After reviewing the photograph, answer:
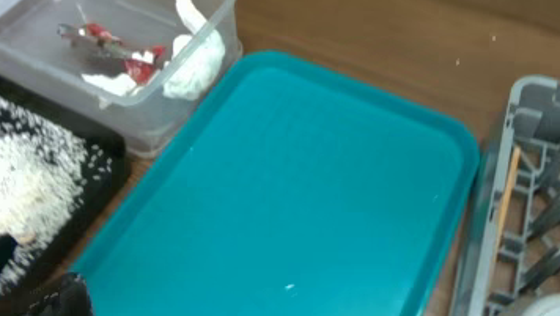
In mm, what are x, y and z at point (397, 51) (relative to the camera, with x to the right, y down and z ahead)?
(148, -134, 622)

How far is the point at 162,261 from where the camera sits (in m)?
0.51

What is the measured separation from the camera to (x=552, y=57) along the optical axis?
59.3cm

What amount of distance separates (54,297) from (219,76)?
53.3 cm

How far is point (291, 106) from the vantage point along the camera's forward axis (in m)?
0.59

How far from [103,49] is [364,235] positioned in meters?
0.38

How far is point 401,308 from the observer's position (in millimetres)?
462

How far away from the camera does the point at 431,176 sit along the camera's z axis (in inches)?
20.64

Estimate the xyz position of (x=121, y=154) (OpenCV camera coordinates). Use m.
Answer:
(-0.162, -0.004, 0.551)

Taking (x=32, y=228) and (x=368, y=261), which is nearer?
(x=368, y=261)

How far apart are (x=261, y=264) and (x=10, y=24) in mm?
471

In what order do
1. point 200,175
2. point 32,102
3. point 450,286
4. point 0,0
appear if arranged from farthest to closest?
point 0,0, point 32,102, point 200,175, point 450,286

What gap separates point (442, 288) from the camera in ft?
1.52

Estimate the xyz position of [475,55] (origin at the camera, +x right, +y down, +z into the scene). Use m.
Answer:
(0.244, -0.127, 0.605)

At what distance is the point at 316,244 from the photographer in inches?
19.69

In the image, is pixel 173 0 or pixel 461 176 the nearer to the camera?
pixel 461 176

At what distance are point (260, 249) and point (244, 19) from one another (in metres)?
0.32

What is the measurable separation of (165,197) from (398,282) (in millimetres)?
249

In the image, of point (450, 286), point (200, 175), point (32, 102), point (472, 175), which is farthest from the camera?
point (32, 102)

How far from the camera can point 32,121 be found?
0.61 meters

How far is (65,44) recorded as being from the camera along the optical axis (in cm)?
66.8

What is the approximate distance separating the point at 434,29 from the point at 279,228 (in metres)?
0.33

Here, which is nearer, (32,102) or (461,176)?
(461,176)
